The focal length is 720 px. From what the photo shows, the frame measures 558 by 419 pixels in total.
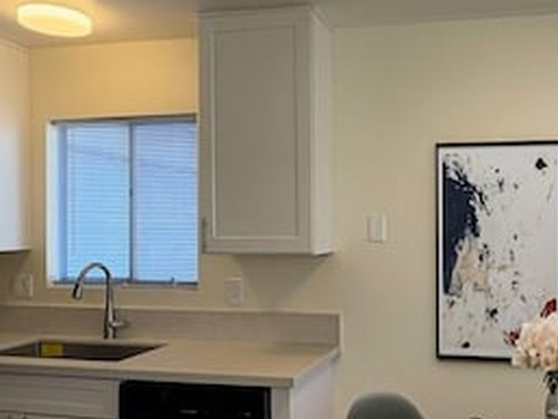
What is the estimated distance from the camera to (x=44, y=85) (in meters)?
3.88

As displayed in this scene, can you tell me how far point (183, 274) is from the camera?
3616mm

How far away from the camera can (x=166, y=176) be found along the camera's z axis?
145 inches

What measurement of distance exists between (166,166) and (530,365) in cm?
238

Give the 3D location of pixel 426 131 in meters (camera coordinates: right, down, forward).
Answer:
(0.68, -0.35, 3.26)

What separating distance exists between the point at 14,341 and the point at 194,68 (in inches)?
62.7

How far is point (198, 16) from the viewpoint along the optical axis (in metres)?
3.24

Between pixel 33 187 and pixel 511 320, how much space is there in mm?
2499

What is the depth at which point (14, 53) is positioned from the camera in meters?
3.80

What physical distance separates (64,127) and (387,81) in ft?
5.66

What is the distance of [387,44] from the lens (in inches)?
132

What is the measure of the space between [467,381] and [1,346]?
2148 millimetres

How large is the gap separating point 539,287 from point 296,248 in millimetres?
1068

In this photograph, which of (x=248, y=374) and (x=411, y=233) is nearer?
(x=248, y=374)

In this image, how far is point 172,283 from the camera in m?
3.61

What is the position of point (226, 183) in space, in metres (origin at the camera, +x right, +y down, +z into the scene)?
(-0.22, -0.11, 3.18)

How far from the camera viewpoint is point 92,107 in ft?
12.4

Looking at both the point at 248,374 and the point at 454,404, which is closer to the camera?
the point at 248,374

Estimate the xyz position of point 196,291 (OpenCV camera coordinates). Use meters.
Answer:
(-0.40, 0.42, 3.55)

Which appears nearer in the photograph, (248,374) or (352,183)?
(248,374)

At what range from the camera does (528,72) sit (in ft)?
10.3
